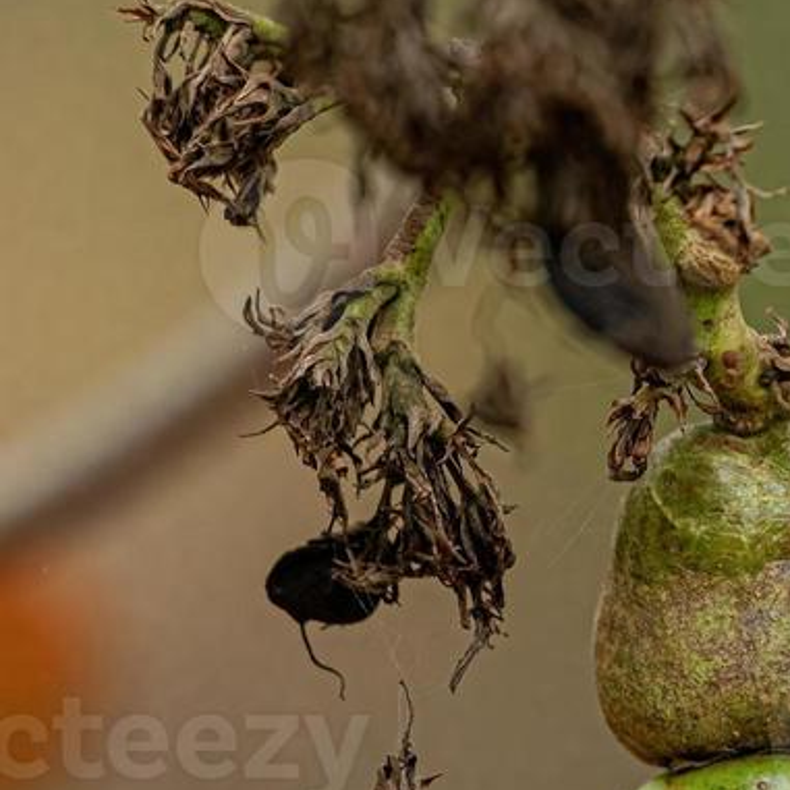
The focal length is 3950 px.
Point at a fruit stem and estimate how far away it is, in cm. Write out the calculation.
Location: (718, 322)
Opposite edges: (664, 189), (762, 430)
Size in pixels = √((762 - 664)² + (430 - 189)²) = 260 px
Actual size ≈ 1.9 cm
Distance from the camera = focal length · actual size / size in pixels = 3950 · 1.9 / 260 = 28.9 cm
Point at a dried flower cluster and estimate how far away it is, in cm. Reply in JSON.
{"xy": [515, 50], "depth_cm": 24.6}
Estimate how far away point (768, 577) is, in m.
0.290
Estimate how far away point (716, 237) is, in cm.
27.4
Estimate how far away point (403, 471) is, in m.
0.280
